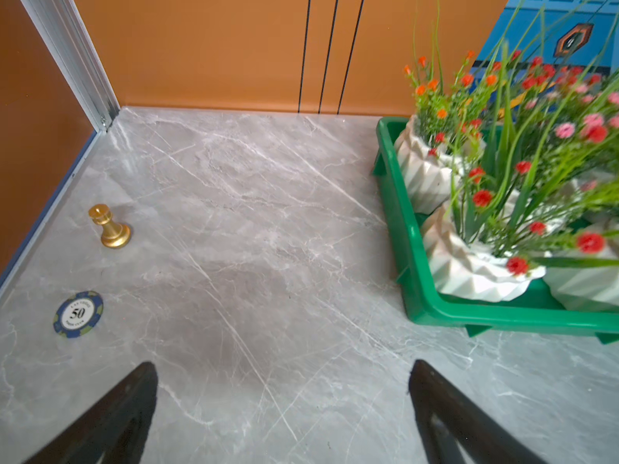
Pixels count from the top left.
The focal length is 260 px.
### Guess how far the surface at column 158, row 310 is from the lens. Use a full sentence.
From where the picture was taken, the surface at column 158, row 310 is about 23.6 cm away.

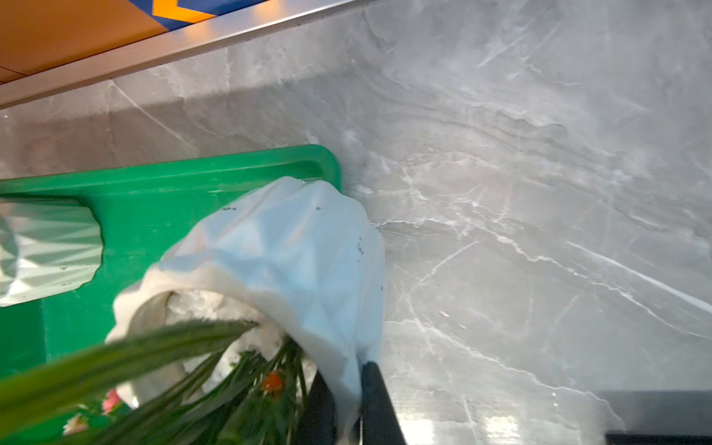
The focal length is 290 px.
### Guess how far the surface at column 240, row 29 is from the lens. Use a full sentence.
From where the picture was taken, the surface at column 240, row 29 is about 27.8 cm away.

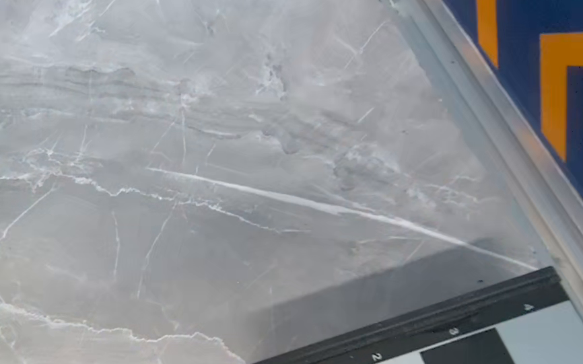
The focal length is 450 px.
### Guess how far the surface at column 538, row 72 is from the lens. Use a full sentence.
From where the picture was taken, the surface at column 538, row 72 is about 36.8 cm away.

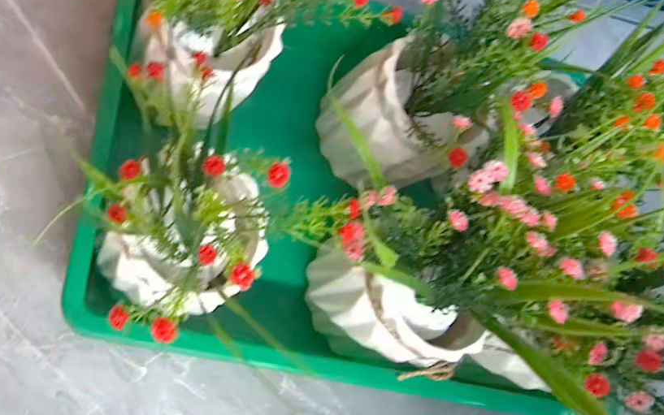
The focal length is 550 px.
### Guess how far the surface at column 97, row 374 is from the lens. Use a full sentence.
From where the picture was taken, the surface at column 97, row 374 is about 31.8 cm away.

